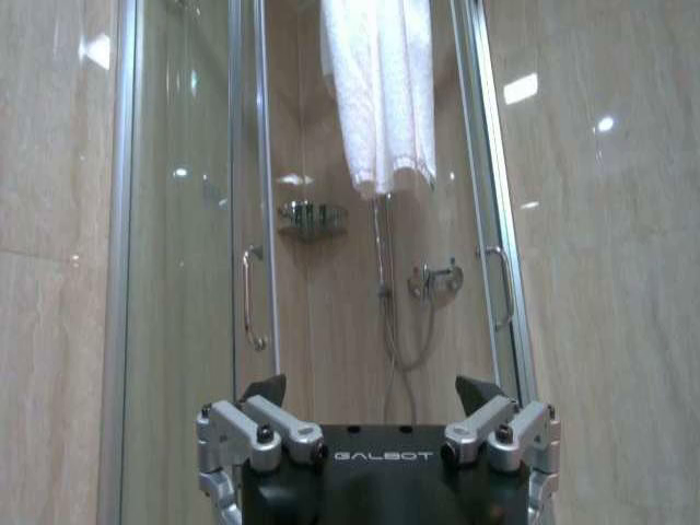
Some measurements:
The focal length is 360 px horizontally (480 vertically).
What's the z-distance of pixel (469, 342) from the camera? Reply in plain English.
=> About 48.7 in.
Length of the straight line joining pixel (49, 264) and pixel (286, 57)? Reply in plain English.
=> Approximately 48.1 in.
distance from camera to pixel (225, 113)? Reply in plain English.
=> About 29.8 in.
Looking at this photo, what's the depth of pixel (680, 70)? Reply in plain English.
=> The depth is 41.4 in.
